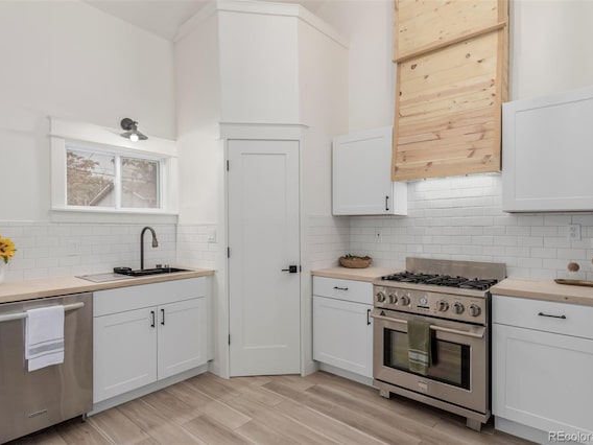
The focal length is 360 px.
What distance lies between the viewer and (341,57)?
12.8ft

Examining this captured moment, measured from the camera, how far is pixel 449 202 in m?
3.31

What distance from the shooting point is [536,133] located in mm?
2582

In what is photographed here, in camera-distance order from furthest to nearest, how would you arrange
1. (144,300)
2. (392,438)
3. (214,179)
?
(214,179), (144,300), (392,438)

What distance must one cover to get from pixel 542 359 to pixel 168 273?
2.87 metres

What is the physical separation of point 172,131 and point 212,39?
1034 mm

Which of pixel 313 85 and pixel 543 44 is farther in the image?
pixel 313 85

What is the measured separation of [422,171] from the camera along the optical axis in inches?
121

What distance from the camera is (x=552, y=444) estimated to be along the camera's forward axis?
7.54ft

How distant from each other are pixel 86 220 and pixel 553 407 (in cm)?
370

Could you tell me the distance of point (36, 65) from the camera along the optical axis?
2.87 m

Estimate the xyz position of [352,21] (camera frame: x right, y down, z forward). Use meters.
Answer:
(0.60, -2.18, 3.96)

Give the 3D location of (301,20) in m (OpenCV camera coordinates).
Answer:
(0.04, -1.87, 3.36)

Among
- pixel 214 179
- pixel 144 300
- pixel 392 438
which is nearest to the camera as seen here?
pixel 392 438

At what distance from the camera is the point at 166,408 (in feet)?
8.90

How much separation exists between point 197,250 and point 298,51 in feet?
6.93

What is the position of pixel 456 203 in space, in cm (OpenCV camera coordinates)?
(142, -17, 327)

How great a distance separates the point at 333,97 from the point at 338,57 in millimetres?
458

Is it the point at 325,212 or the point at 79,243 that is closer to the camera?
the point at 79,243

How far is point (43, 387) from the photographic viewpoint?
7.45 feet

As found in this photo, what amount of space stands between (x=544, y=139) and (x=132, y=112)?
11.4 feet

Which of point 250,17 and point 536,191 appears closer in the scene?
point 536,191

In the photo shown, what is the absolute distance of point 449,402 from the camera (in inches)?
102
